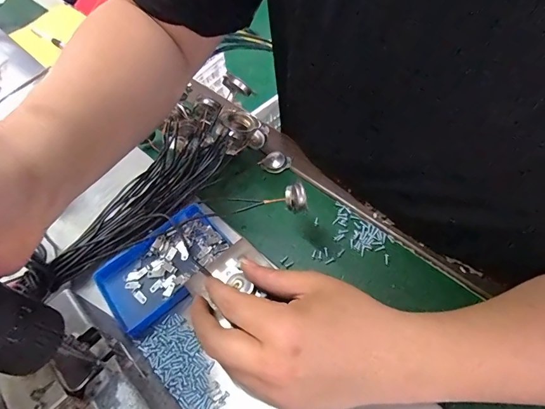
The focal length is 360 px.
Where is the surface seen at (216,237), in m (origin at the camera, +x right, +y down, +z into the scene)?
(-0.053, 0.031, 0.338)

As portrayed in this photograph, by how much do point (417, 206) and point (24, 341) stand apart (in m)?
0.29

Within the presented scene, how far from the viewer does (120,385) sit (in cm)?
20.2

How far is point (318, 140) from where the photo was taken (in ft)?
1.21

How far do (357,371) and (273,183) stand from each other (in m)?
0.23

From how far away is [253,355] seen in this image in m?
0.22

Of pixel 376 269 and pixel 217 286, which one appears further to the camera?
pixel 376 269

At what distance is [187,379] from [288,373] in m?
0.10

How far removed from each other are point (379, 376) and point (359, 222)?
0.17 m

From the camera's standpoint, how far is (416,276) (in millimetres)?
319

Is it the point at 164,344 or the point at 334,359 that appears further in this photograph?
the point at 164,344

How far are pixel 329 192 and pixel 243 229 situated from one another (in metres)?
0.10

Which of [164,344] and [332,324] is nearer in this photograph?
[332,324]

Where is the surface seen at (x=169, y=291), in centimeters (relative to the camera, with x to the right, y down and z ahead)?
(-9.1, 7.6, 31.3)

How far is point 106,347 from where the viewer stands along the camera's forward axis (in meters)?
0.23

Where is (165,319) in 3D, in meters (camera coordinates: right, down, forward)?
(-0.091, 0.097, 0.301)

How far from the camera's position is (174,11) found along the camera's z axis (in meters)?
0.30

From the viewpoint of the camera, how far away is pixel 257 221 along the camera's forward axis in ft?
1.24

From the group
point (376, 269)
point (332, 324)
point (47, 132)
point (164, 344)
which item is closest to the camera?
point (47, 132)

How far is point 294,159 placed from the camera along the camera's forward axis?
415 mm

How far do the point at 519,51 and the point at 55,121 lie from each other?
0.29 m

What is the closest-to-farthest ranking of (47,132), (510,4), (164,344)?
(47,132) < (510,4) < (164,344)

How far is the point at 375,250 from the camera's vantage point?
0.34 metres
